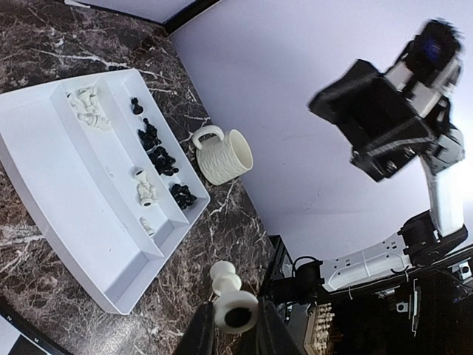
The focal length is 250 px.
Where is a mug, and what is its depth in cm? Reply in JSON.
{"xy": [224, 154], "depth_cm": 49.1}
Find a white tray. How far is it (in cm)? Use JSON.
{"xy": [69, 169], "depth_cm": 26.3}
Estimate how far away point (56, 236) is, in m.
0.20
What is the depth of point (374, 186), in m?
0.63
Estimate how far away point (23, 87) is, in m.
0.23
